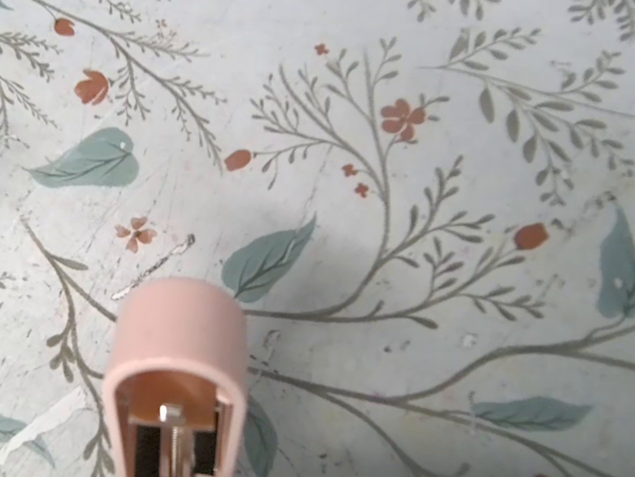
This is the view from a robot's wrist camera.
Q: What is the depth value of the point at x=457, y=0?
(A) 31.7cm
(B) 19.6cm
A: (B)
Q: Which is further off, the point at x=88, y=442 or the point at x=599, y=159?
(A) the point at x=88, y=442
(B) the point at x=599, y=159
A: (B)
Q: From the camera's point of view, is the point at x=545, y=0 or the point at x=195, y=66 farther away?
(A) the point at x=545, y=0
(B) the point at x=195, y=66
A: (A)
